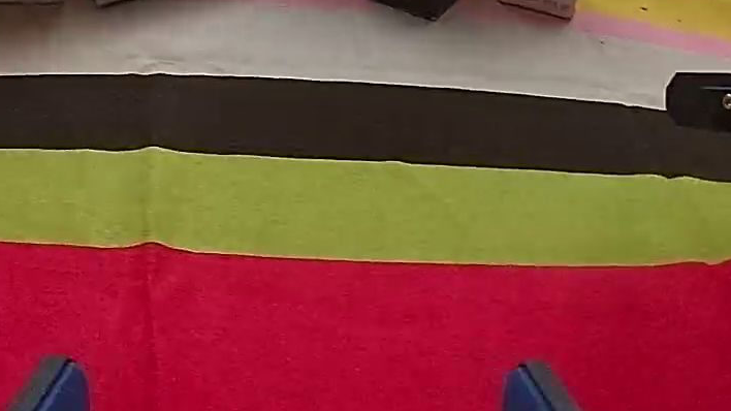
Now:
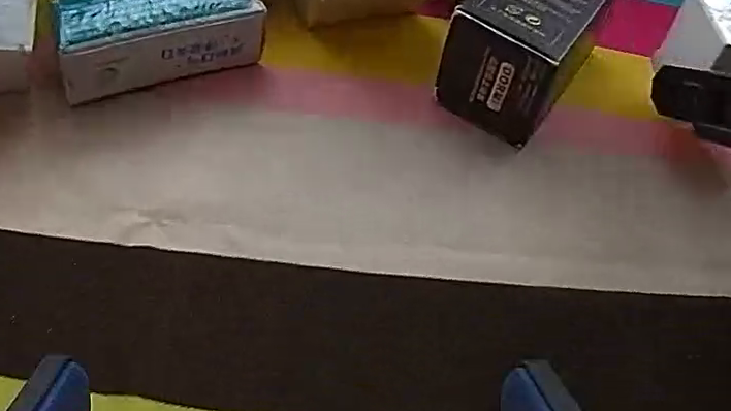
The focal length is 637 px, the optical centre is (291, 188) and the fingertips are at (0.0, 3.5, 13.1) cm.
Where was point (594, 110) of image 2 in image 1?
out of view
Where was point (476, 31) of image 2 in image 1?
out of view
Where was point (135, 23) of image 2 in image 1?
out of view
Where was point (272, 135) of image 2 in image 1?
[245, 19]
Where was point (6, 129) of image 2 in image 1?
[48, 25]
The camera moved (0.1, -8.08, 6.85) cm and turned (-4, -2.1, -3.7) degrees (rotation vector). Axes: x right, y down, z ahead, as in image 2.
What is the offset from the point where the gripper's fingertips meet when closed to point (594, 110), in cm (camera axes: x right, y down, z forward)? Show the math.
Match in image 1: out of view, so can't triangulate
Depth by eye ≈ 22.7 cm
Right of the camera ≈ 11.8 cm
Down from the camera ≈ -3.1 cm
From the fingertips = (right, down, depth) − fingertips = (11.8, -3.1, 22.7) − (0.0, 3.5, 13.1) = (11.8, -6.6, 9.6) cm
Is that point where the fingertips would close? no
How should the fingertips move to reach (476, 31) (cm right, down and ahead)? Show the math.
Match in image 1: out of view, so can't triangulate
Depth by eye ≈ 19.4 cm
Right of the camera ≈ 5.9 cm
Down from the camera ≈ -5.0 cm
From the fingertips = (right, down, depth) − fingertips = (5.9, -5.0, 19.4) − (0.0, 3.5, 13.1) = (5.9, -8.5, 6.3) cm
Is that point where the fingertips would close? no
